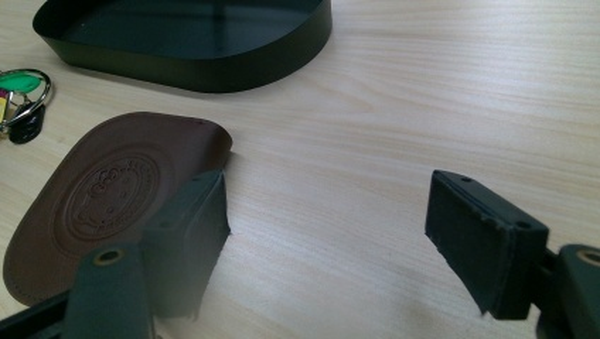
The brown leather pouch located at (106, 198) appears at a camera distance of 15 cm.
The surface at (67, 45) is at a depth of 26 cm.
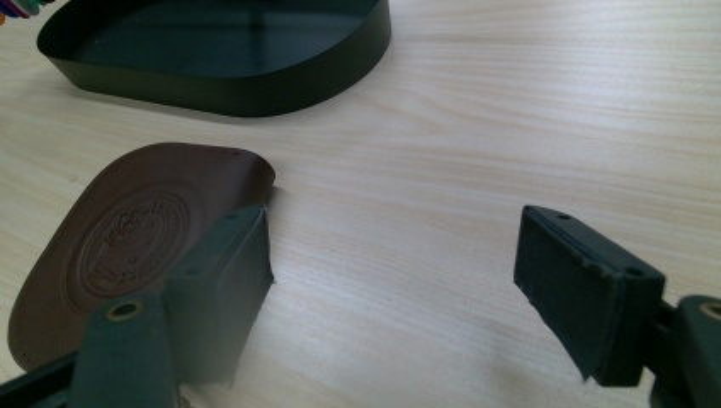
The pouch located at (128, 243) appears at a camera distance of 15 cm.
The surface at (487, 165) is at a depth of 17 cm.
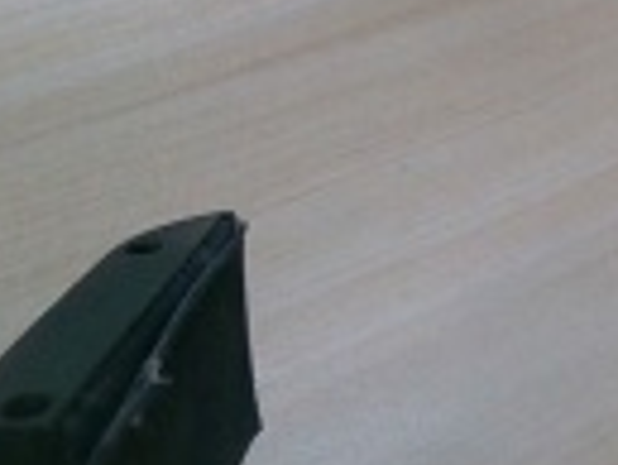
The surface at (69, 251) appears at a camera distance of 17 cm.
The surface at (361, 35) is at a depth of 19 cm.
